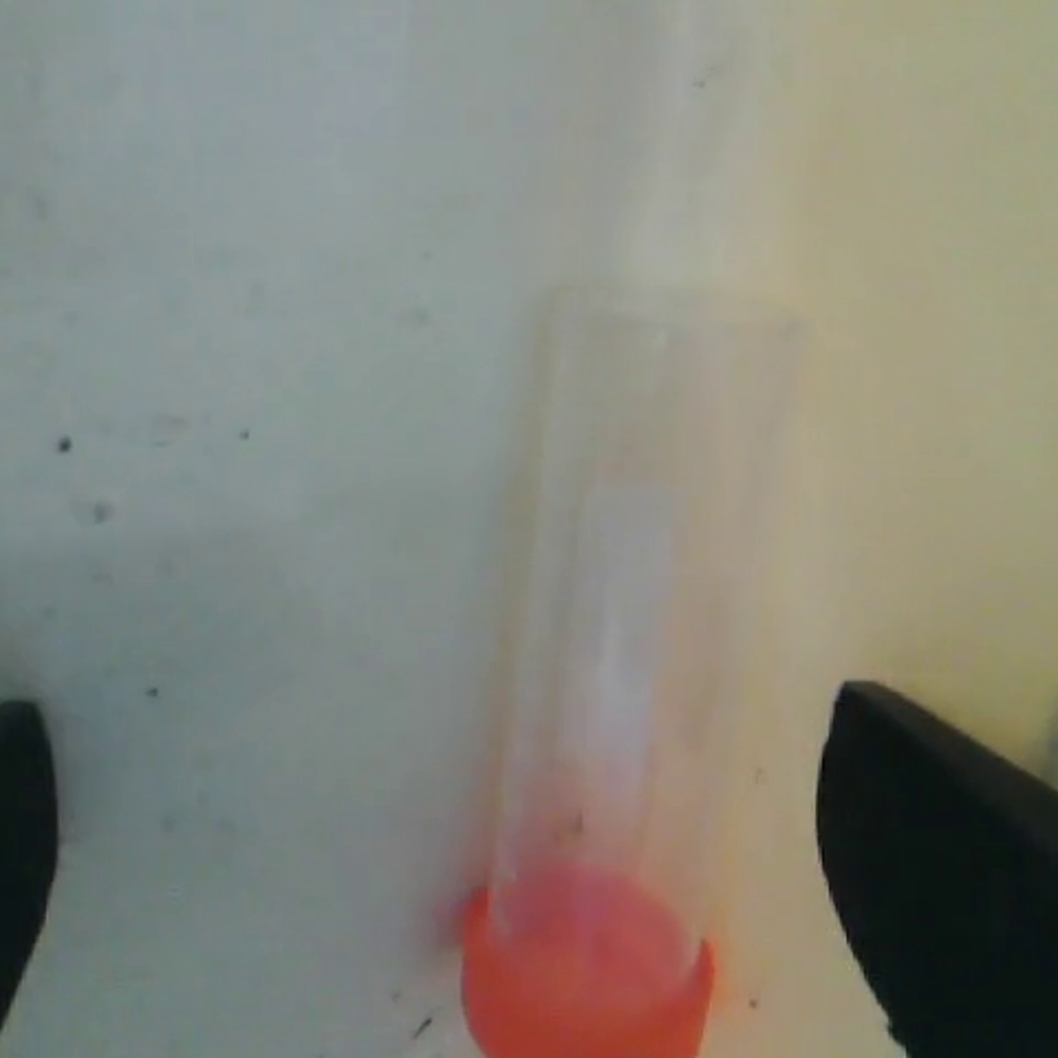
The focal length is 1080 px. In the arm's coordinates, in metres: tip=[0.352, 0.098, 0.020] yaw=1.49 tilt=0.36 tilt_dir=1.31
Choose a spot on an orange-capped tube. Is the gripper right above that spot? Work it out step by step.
Orange-capped tube: pixel (589, 964)
Going straight down, the gripper lands at: (377, 672)
Offset right in the picture ≈ 0.025 m
Offset up in the picture ≈ -0.042 m
Picture right, in the arm's axes = (cos(yaw), sin(yaw)) = (cos(1.49), sin(1.49)) = (0.081, 0.997)
Picture up, in the arm's axes = (-sin(yaw), cos(yaw)) = (-0.997, 0.081)
Move = offset right × picture right + offset up × picture up = 0.025 × (0.081, 0.997) + (-0.042) × (-0.997, 0.081) = (0.044, 0.022) m
Goal = tip + move = (0.352, 0.098) + (0.044, 0.022) = (0.396, 0.120) m
Length of the move = √(0.044² + 0.022²) = 0.049 m
Lined up (within 0.02 m)? 0.049 ≥ 0.02, so no
